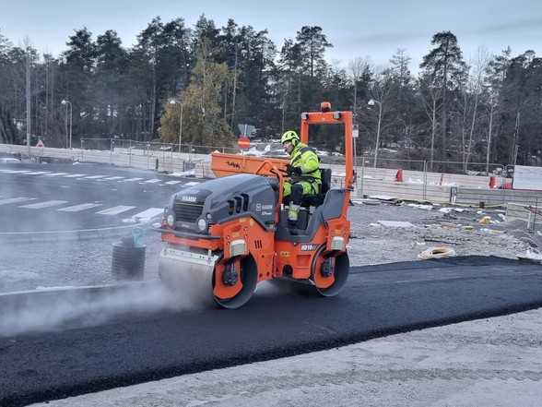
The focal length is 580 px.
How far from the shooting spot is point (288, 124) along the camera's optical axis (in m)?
62.8

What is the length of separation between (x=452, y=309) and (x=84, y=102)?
2715 inches

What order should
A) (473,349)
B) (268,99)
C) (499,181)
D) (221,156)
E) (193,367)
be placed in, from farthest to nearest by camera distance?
(268,99) → (499,181) → (221,156) → (473,349) → (193,367)

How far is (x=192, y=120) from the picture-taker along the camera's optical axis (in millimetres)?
53023

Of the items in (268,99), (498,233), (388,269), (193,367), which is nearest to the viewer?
(193,367)

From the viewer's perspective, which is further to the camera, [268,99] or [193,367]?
[268,99]

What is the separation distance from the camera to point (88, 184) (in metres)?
21.7

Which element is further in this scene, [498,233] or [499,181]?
[499,181]

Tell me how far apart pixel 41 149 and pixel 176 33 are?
38930 mm

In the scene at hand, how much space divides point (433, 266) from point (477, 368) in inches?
222

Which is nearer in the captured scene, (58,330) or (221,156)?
(58,330)

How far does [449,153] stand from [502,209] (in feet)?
96.9

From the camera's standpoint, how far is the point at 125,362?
4570mm

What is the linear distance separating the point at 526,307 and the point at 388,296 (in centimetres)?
186

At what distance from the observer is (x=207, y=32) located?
69587mm

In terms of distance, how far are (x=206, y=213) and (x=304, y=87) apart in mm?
57070

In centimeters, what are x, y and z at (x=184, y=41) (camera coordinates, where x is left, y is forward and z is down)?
(1122, 7497, -2113)

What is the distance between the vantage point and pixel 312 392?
4433 millimetres

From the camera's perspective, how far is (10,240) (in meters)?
10.4

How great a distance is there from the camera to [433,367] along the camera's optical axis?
522 cm

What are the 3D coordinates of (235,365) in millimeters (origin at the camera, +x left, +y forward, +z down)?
(299, 4845, 1365)

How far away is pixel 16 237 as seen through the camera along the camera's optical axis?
10538mm

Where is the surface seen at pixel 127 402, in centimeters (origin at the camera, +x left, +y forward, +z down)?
(98, 395, 136)
